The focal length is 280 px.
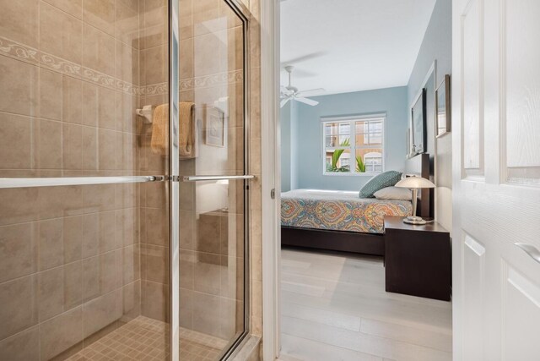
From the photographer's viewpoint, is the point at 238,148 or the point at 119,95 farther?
the point at 238,148

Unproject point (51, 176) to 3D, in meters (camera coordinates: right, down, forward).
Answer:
(-0.73, -0.01, 0.92)

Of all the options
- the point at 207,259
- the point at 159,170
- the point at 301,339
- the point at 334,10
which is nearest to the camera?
the point at 159,170

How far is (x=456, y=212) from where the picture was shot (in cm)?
113

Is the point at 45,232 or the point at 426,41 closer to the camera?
the point at 45,232

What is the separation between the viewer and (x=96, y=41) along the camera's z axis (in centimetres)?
107

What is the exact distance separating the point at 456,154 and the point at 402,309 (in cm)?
132

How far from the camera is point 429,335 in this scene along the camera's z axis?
5.45 feet

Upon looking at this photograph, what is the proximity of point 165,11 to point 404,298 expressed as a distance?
7.77 ft

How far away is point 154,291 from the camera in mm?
1081

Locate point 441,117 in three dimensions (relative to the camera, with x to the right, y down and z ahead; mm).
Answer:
(1525, -562, 2453)

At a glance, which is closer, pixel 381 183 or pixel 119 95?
pixel 119 95

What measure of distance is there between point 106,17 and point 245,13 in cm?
66

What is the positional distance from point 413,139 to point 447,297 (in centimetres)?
263

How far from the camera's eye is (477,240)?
2.97 ft

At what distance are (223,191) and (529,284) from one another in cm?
109

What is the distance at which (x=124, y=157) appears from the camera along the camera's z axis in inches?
41.2

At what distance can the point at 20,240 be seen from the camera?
93 centimetres

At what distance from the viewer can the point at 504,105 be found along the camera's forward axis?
0.71m

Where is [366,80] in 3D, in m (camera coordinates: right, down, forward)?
(1.76, -1.81, 5.03)

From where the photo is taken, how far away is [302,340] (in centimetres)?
163

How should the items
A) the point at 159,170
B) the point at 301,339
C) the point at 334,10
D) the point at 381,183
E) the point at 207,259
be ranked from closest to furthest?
the point at 159,170 → the point at 207,259 → the point at 301,339 → the point at 334,10 → the point at 381,183

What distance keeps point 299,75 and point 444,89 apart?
8.95 ft
